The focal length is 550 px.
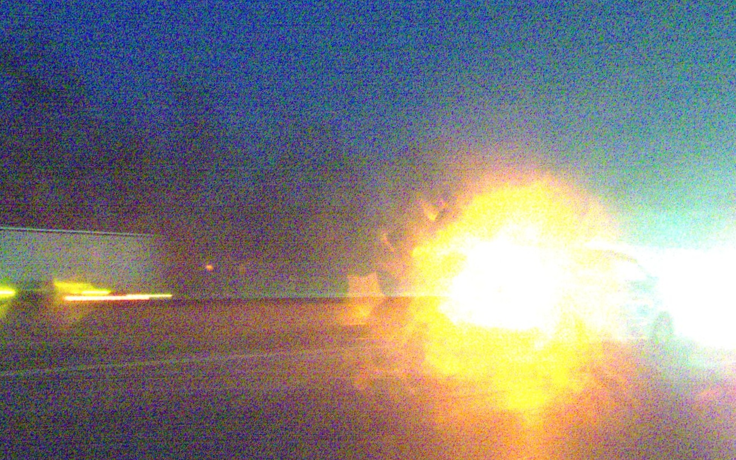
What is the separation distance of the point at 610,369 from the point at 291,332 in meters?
5.45

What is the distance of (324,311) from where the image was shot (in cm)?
1120

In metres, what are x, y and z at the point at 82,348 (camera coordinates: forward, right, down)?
(8.23, -4.48, 1.78)

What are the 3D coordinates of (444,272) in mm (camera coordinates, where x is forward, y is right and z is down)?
(8844, 1193, 654)

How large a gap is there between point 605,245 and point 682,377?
33097 mm

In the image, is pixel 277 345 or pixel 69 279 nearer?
pixel 277 345

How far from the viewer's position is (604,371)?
27.7ft

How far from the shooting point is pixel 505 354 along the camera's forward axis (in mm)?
8963

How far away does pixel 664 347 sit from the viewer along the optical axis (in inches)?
447

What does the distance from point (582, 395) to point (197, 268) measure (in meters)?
45.7

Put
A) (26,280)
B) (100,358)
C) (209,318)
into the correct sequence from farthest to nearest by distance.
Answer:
(26,280) > (209,318) > (100,358)

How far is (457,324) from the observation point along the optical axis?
860cm

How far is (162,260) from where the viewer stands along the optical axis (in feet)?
95.1

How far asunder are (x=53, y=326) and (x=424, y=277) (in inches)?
234

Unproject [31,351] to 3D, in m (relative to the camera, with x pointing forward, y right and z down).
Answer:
(7.78, -5.04, 1.74)

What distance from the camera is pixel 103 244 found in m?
27.3

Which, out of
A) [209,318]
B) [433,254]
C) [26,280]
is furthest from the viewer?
[26,280]

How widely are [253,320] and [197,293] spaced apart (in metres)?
2.80

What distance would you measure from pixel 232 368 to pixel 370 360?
2337mm

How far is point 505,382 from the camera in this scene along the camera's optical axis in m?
7.36

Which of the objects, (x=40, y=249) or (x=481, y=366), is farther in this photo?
(x=40, y=249)

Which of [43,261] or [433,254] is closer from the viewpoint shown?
[433,254]

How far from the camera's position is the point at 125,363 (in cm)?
780
